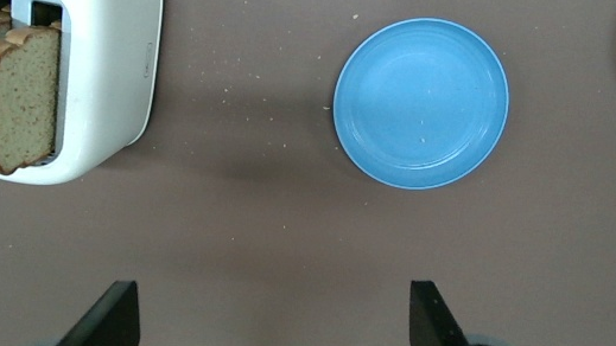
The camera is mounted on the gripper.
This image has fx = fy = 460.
Question: In this camera frame, is the white toaster at [100, 18] above or below where the gripper is pointing, i.e. should it move up or down? Answer in a sentence.
Answer: Aiming the end effector at the white toaster at [100, 18] requires, in the camera image, a move up.

Question: How far is the blue plate at [421, 103] from the end effector fingertips? Answer in a sentence.
Answer: Right now, the blue plate at [421, 103] is 408 mm from the gripper tips.

Question: Determine whether the white toaster at [100, 18] is positioned to the right of the gripper in the frame. Reply YES or NO.
Answer: NO

